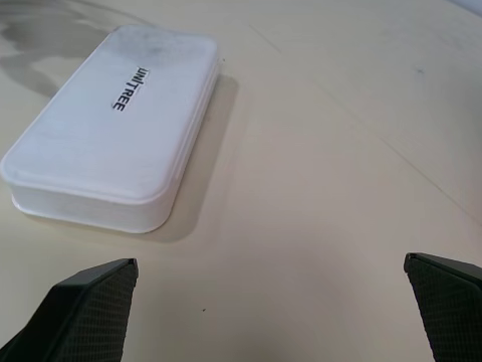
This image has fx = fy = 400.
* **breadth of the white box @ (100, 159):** 7.6 cm
